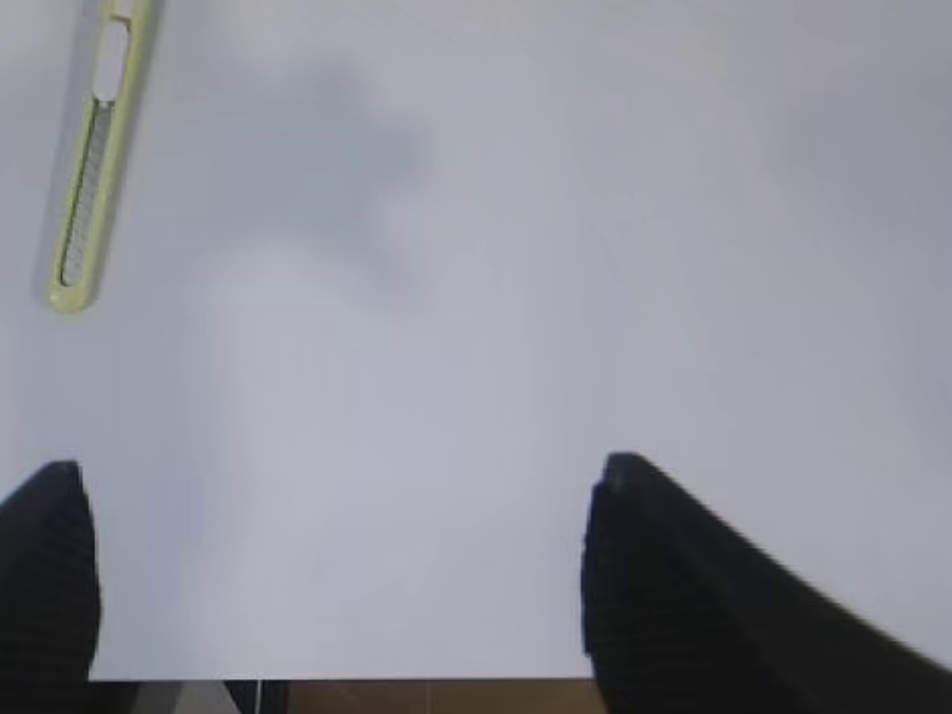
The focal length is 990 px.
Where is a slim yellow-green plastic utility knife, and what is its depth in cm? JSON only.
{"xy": [124, 29], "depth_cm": 34.4}
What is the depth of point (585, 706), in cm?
113.0
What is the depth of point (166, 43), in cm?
35.6
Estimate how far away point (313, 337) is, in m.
0.353
